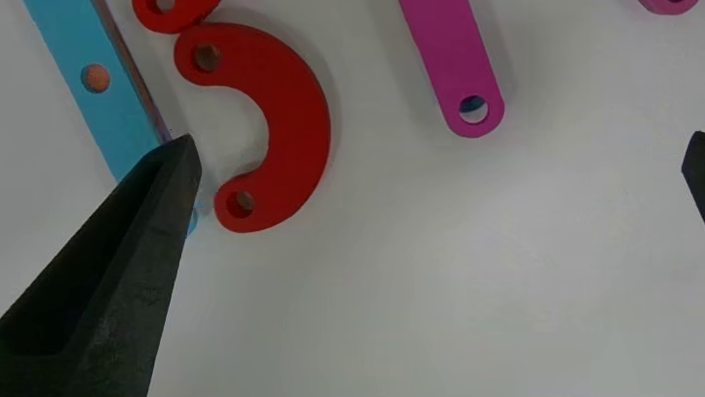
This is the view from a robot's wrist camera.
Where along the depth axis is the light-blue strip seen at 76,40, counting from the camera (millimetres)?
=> 204 mm
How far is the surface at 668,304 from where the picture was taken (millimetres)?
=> 222 mm
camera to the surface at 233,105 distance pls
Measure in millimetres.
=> 217 mm
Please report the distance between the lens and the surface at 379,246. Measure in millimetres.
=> 227 mm
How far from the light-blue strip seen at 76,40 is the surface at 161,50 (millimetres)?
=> 26 mm
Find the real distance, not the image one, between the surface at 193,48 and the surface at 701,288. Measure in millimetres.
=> 197 mm
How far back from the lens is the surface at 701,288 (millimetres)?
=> 220 mm
